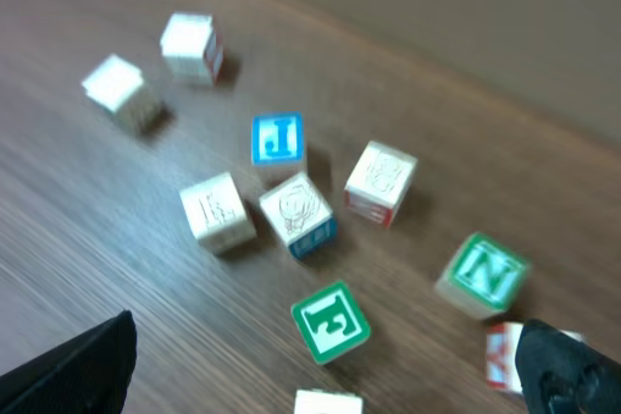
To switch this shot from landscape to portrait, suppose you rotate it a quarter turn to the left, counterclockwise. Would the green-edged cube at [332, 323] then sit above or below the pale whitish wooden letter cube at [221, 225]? above
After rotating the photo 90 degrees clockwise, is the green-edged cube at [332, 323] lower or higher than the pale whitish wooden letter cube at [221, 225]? lower
